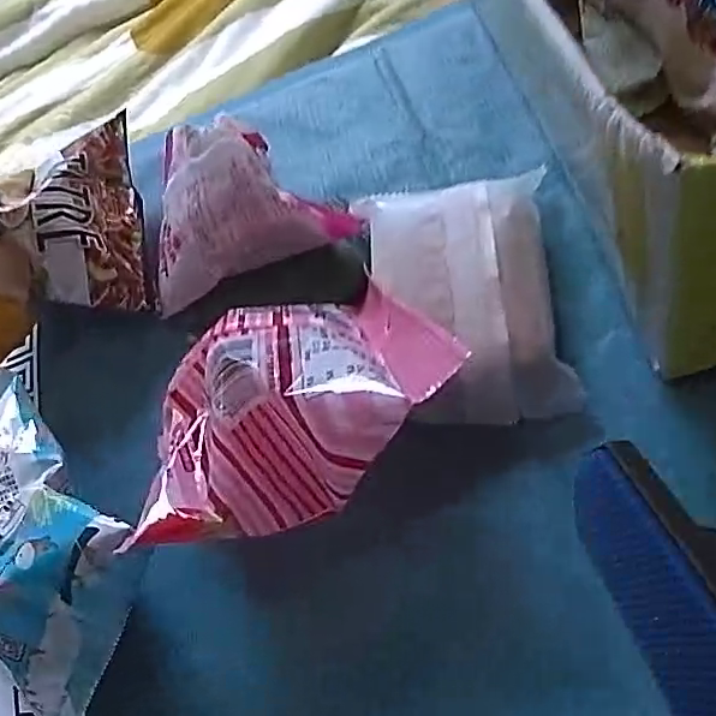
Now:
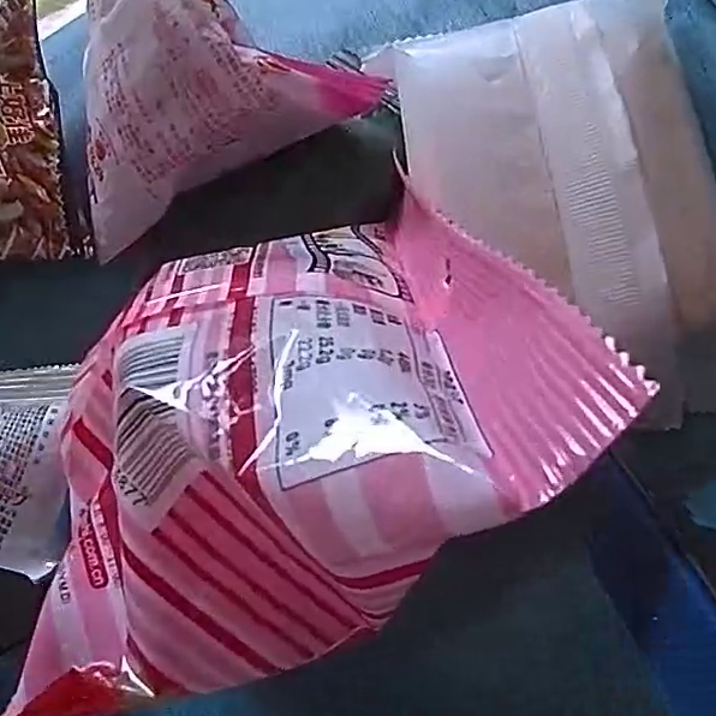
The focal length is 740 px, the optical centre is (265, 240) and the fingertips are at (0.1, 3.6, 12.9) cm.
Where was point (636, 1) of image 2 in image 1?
[516, 184]
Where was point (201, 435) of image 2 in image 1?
[264, 381]
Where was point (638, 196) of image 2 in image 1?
[496, 296]
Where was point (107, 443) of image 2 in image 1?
[198, 397]
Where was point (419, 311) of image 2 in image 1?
[371, 345]
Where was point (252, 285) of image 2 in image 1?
[285, 320]
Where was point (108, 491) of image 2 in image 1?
[201, 419]
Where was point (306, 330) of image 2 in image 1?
[317, 337]
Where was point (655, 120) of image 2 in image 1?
[514, 254]
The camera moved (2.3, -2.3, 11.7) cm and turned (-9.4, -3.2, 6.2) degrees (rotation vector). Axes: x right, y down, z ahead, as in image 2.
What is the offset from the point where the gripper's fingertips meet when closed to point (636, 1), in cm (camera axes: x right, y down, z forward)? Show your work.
In image 1: (516, 184)
Lens distortion: too large to triangulate
Estimated depth ≈ 14.3 cm
Right of the camera ≈ 8.2 cm
Down from the camera ≈ -5.3 cm
From the fingertips = (right, down, depth) − fingertips = (8.2, -5.3, 14.3) − (0.1, 3.6, 12.9) = (8.1, -8.9, 1.4) cm
If I closed now, would that point be between the fingertips? no
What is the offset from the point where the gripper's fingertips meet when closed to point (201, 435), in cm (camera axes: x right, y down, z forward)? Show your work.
In image 1: (264, 381)
Lens distortion: small
With the camera's turn undone = (264, 381) rotated by (9.4, 3.2, -6.2) degrees = (314, 255)
Disparity in y = 255 − 435 = -180 px
Pixels from centre = 255 − 240 = 15 px
Depth = (focal length × move down − pixels from centre × move ahead) ÷ disparity = (740 × (-2.3) − 15 × 11.7) ÷ (-180) = (-1702 − 175.5) ÷ (-180) = -1877.5 ÷ (-180) = 10.4 cm
Right of the camera = (x − centre x) × depth ÷ focal length = (201 − 265) × 10.4 ÷ 740 = -0.9 cm
Down from the camera = (y − centre y) × depth ÷ focal length = (435 − 240) × 10.4 ÷ 740 = 2.7 cm
From the fingertips = (right, down, depth) − fingertips = (-0.9, 2.7, 10.4) − (0.1, 3.6, 12.9) = (-1.0, -0.9, -2.5) cm
If I closed now, would that point be between the fingertips? maybe
